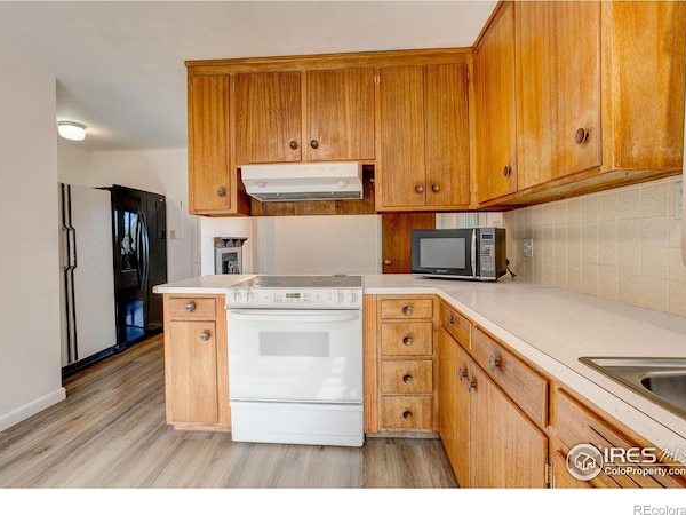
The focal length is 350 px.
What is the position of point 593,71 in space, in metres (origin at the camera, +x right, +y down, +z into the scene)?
(0.74, -0.55, 1.04)

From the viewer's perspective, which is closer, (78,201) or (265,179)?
(265,179)

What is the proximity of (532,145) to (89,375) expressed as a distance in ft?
11.9

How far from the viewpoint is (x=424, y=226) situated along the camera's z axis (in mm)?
4304

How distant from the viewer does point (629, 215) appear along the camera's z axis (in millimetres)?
1279

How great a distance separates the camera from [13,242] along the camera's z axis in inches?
83.3

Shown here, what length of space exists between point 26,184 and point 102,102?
1.00m

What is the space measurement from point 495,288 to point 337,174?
1093 millimetres

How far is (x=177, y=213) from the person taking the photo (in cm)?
446

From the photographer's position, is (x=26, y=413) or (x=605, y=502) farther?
(x=26, y=413)

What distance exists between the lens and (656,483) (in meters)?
0.52

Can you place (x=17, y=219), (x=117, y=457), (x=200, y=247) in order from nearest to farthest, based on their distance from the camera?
(x=117, y=457) < (x=17, y=219) < (x=200, y=247)

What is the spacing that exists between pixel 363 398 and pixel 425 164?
1421 mm

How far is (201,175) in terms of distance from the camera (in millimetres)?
2238

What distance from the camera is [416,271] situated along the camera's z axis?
2.20m

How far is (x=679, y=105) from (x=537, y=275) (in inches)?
41.8

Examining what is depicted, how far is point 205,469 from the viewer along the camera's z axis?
66.6 inches

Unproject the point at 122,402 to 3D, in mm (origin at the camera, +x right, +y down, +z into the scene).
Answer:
(-1558, 1023, 2448)

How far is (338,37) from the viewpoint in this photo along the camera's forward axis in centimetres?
196

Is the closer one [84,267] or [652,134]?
[652,134]

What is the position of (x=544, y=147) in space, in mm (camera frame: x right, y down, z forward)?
(757, -414, 1310)

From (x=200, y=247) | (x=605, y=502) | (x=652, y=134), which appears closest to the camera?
(x=605, y=502)

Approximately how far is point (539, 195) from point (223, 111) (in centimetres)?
188
